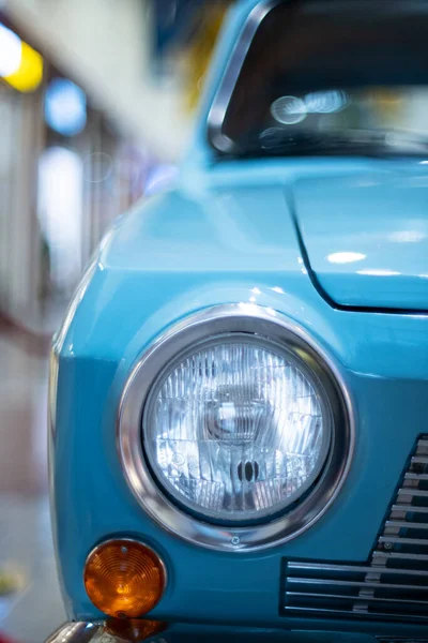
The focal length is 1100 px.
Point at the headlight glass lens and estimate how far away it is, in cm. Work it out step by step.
Location: (237, 428)
Edges: (149, 462), (324, 395)
Apparent size = sqrt((324 - 149)^2 + (462 - 395)^2) = 187 px
True size ≈ 16.9 cm
Depth = focal length * true size / apparent size = 1100 * 16.9 / 187 = 99.4 cm
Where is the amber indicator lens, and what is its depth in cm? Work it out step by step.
Location: (124, 579)
Edges: (87, 561), (161, 595)
Apparent size = sqrt((161 - 87)^2 + (595 - 561)^2) = 81 px
True size ≈ 7.6 cm
Depth = focal length * true size / apparent size = 1100 * 7.6 / 81 = 103.2 cm
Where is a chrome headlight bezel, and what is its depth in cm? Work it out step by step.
Location: (143, 388)
Edges: (223, 307), (244, 549)
Apparent size = sqrt((244 - 223)^2 + (549 - 307)^2) = 243 px
True size ≈ 21.7 cm
Depth = focal length * true size / apparent size = 1100 * 21.7 / 243 = 98.2 cm
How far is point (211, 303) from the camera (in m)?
0.991
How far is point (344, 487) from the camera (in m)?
0.991
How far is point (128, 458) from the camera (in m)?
0.988
